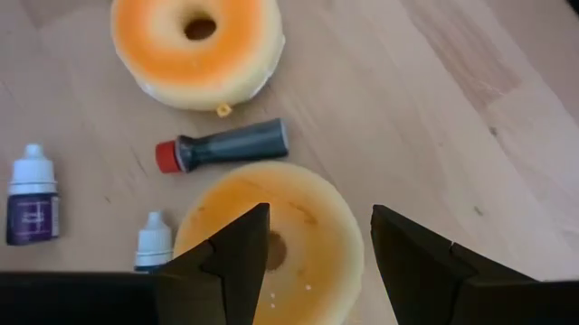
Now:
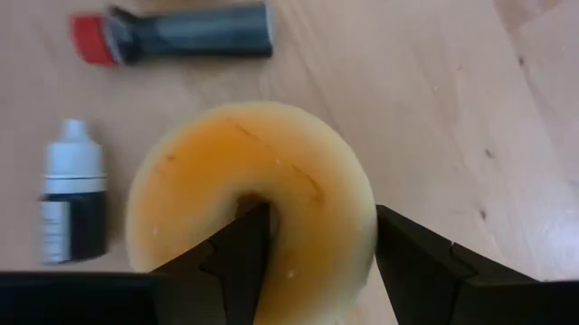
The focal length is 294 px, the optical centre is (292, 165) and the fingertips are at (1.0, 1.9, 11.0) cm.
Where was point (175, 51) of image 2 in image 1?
[218, 159]
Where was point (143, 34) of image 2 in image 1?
[199, 151]
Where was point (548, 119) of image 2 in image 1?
[529, 177]
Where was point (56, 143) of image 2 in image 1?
[142, 231]
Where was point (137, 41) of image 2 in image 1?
[194, 155]
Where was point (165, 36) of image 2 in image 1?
[213, 150]
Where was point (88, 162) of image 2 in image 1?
[162, 242]
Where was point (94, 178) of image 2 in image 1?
[166, 253]
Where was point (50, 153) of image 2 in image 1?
[138, 237]
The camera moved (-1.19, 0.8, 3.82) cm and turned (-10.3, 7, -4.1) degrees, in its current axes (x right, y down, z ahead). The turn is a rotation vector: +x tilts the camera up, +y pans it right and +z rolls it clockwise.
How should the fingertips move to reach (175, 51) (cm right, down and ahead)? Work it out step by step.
Same point in image 1: (218, 159)
Lens distortion: small
Corrected for the turn = (218, 159) rotated by (10.3, -7, 4.1) degrees = (179, 97)
Parallax in y = 97 - 51 = 46 px
Pixels from centre = 97 - 165 = -68 px
Depth = (focal length * move down - pixels from centre * move ahead) / parallax = (294 * 0.8 - (-68) * 3.82) / 46 = (235.2 - (-259.76)) / 46 = 494.96 / 46 = 10.8 cm
Right of the camera = (x - centre x) * depth / focal length = (175 - 292) * 10.8 / 294 = -4.3 cm
Down from the camera = (y - centre y) * depth / focal length = (51 - 165) * 10.8 / 294 = -4.2 cm
Offset = (right, down, depth) - fingertips = (-4.3, -4.2, 10.8) - (1.0, 1.9, 11.0) = (-5.3, -6.1, -0.2) cm
Would closing now pinch that exact spot? no
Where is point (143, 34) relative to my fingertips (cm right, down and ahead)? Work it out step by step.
Same point in image 1: (199, 151)
Lens distortion: small
Corrected for the turn = (199, 151) rotated by (10.3, -7, 4.1) degrees = (158, 86)
Parallax in y = 86 - 34 = 52 px
Pixels from centre = 86 - 165 = -79 px
Depth = (focal length * move down - pixels from centre * move ahead) / parallax = (294 * 0.8 - (-79) * 3.82) / 52 = (235.2 - (-301.78)) / 52 = 536.98 / 52 = 10.3 cm
Right of the camera = (x - centre x) * depth / focal length = (143 - 292) * 10.3 / 294 = -5.2 cm
Down from the camera = (y - centre y) * depth / focal length = (34 - 165) * 10.3 / 294 = -4.6 cm
Offset = (right, down, depth) - fingertips = (-5.2, -4.6, 10.3) - (1.0, 1.9, 11.0) = (-6.2, -6.5, -0.7) cm
Would closing now pinch that exact spot? no
